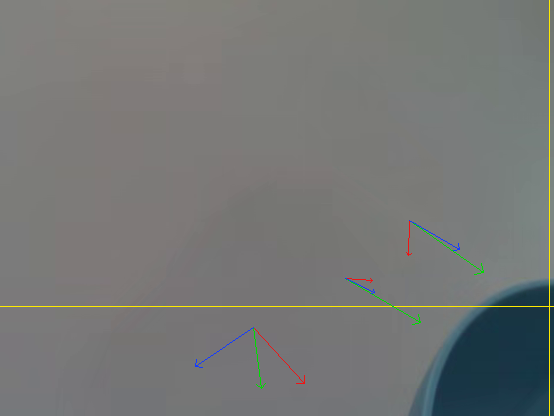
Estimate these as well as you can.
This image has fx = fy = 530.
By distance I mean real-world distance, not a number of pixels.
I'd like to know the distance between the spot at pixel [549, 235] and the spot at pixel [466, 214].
Best guess: 11.9 cm.
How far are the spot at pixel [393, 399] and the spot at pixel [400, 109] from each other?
They're about 22.8 cm apart.
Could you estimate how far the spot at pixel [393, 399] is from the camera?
The camera is 38.2 cm from the spot at pixel [393, 399].
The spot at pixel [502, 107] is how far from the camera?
Maybe 51.3 cm.
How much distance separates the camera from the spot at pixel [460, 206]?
I'd say 45.4 cm.
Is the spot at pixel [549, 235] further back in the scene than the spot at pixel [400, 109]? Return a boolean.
true
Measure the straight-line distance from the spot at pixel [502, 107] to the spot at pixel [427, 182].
Estimated: 14.3 cm.
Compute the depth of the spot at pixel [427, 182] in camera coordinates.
Maybe 43.7 cm.
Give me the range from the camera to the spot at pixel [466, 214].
That's 45.6 cm.
